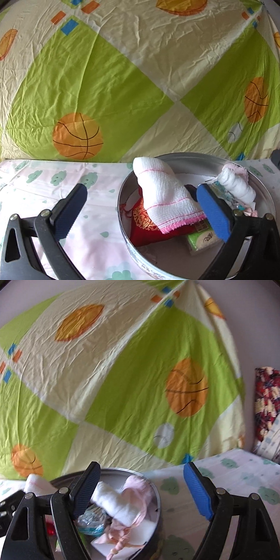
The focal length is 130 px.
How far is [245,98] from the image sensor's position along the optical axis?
292 mm

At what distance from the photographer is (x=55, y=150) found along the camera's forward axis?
1.064 ft

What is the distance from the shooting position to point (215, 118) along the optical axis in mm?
325

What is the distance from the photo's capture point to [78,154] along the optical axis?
34.3cm

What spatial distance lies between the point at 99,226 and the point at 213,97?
1.279 ft

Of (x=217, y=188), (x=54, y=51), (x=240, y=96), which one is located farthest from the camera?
(x=240, y=96)

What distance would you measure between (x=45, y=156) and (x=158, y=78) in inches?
15.62

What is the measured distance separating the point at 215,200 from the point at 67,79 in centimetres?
33.1

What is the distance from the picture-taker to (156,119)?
0.315 metres

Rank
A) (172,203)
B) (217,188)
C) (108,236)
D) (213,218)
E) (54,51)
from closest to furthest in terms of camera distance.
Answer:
(213,218) < (172,203) < (108,236) < (217,188) < (54,51)

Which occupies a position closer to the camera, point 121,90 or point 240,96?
point 121,90

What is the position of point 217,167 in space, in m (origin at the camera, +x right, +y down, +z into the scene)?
(0.186, 0.064, 0.270)

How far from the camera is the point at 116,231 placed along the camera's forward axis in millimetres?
172

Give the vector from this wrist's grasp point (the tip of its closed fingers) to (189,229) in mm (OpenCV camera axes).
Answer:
(61, 70, 0)

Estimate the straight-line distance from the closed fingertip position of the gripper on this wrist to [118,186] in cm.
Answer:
17.1

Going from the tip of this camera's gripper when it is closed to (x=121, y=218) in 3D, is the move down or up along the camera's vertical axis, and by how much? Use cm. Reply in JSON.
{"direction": "down", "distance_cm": 5.1}

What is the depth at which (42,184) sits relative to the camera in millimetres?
260

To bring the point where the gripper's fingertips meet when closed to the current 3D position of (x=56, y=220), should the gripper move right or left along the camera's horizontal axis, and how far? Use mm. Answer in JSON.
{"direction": "left", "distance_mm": 53}

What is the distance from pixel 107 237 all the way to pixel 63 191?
0.520ft

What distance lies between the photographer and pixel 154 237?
123 mm

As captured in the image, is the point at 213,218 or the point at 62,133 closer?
the point at 213,218

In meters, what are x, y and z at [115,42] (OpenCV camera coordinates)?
(-0.053, -0.210, 0.222)

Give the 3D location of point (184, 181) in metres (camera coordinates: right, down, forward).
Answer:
(0.102, 0.096, 0.282)

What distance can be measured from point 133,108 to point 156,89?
0.221 ft

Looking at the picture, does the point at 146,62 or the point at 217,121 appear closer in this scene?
the point at 146,62

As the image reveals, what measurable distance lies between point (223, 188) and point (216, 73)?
10.63 inches

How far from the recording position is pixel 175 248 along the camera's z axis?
13.3 cm
